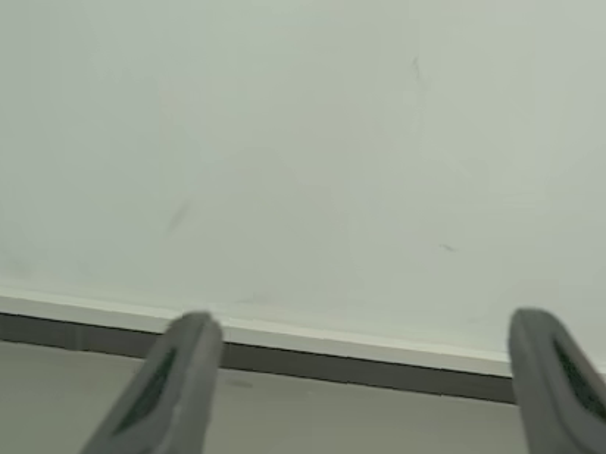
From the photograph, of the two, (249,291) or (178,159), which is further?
(249,291)

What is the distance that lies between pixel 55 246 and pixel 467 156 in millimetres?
436

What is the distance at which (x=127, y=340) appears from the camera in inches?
32.45

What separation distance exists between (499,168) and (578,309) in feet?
0.670

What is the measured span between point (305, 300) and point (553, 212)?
11.04 inches

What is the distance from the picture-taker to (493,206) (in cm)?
72.2

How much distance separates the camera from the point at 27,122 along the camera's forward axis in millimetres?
706

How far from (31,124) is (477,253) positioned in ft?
1.515

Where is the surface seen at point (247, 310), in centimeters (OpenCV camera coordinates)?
(-6.0, 9.4, 80.4)

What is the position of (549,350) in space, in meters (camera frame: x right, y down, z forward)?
(0.033, 0.016, 0.092)

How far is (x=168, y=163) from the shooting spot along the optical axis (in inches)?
28.30

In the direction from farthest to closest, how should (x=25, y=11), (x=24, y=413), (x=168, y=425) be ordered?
1. (x=24, y=413)
2. (x=25, y=11)
3. (x=168, y=425)

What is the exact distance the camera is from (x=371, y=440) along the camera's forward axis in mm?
770

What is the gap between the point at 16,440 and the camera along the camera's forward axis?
715 mm

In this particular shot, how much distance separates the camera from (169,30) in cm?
65.4

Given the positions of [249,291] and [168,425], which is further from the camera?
[249,291]

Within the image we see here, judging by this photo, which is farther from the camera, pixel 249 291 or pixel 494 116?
pixel 249 291

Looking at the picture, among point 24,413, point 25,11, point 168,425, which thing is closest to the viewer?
point 168,425

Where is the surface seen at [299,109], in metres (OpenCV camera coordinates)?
(-0.002, -0.110, 0.684)

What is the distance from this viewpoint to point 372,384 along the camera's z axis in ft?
2.760

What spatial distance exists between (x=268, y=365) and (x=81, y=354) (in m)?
0.213

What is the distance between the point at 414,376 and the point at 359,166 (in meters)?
0.277

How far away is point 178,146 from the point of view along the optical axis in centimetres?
71.0
